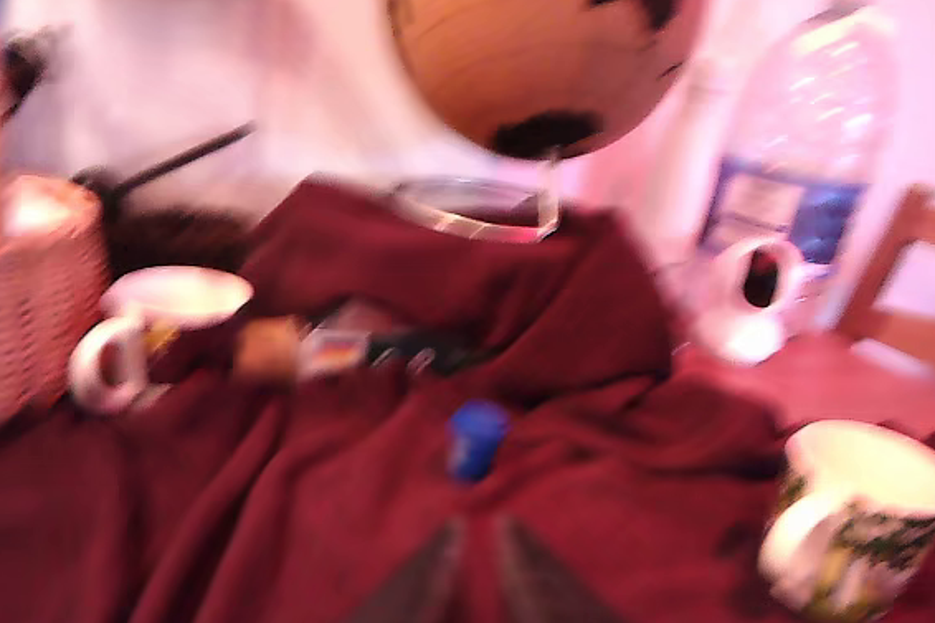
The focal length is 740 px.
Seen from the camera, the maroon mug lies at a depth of 45 centimetres.
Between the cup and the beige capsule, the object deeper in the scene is the beige capsule.
